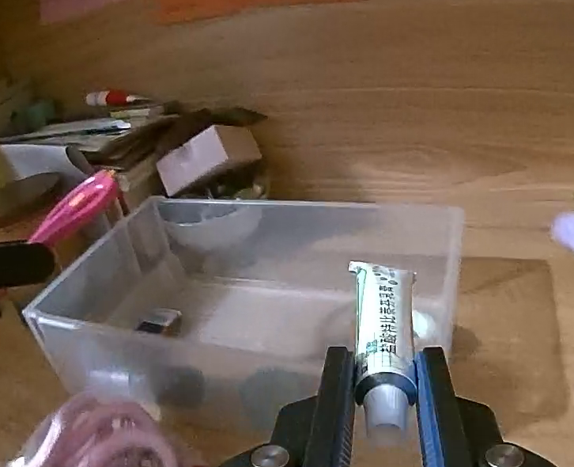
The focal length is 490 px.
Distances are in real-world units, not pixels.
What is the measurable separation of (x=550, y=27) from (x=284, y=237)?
0.888 ft

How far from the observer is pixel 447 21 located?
353 millimetres

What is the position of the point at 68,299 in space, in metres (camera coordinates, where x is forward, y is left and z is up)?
(0.316, 0.154, -0.044)

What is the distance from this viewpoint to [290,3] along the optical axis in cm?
39.3

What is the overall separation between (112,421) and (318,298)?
0.18 m

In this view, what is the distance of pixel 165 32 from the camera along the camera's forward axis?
448 millimetres

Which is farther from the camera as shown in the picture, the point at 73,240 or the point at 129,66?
the point at 129,66

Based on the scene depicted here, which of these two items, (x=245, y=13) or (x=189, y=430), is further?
(x=245, y=13)

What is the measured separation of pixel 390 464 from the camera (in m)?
0.23

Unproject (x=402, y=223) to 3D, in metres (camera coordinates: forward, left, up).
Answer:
(0.331, -0.079, 0.007)

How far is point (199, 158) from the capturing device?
415 mm

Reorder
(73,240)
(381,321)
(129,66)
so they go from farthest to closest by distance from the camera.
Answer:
(129,66), (73,240), (381,321)

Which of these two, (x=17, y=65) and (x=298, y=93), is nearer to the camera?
(x=298, y=93)

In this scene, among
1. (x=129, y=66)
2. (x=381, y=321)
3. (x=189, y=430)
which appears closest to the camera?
(x=381, y=321)

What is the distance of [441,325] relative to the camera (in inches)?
8.68

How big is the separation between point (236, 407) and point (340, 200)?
0.858 feet

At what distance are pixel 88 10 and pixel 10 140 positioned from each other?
164mm

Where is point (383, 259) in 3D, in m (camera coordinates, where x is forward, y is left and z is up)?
(0.350, -0.070, -0.019)

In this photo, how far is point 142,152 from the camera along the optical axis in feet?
1.39

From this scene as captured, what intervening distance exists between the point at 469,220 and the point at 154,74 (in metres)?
0.35

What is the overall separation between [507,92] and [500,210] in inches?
4.38

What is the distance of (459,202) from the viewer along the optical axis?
0.42 m

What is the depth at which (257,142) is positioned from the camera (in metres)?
0.47
